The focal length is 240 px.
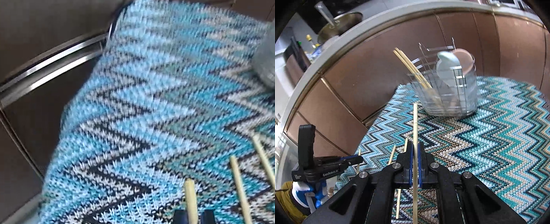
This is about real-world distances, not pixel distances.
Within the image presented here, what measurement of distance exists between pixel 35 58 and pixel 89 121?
0.176 meters

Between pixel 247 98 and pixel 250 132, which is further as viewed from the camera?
pixel 247 98

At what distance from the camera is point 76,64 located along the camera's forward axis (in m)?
0.371

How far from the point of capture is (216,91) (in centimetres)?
24.8

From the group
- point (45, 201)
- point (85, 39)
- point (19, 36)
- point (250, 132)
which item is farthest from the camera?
point (85, 39)

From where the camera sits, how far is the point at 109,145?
0.663 ft

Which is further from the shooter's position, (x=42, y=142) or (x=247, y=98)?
(x=42, y=142)

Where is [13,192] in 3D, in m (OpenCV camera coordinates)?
(-0.286, 0.160, 0.462)

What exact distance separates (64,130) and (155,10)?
23.0cm

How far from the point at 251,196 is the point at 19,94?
1.094 ft

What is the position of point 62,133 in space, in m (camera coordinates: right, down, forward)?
(-0.071, 0.018, 0.218)

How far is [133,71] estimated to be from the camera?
26.0cm

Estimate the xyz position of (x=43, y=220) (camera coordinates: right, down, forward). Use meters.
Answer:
(-0.078, 0.079, 0.164)

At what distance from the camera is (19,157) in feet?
1.356

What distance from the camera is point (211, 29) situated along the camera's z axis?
12.78 inches

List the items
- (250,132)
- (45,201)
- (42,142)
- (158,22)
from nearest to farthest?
(45,201) → (250,132) → (158,22) → (42,142)

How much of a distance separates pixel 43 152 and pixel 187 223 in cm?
41.4

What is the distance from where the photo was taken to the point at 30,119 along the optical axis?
0.376 m

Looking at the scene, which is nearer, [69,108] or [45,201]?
[45,201]

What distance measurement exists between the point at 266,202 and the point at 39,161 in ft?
1.416

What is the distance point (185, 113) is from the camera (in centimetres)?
22.7

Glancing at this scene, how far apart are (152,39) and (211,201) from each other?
0.212 metres

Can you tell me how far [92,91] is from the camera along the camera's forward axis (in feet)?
0.792
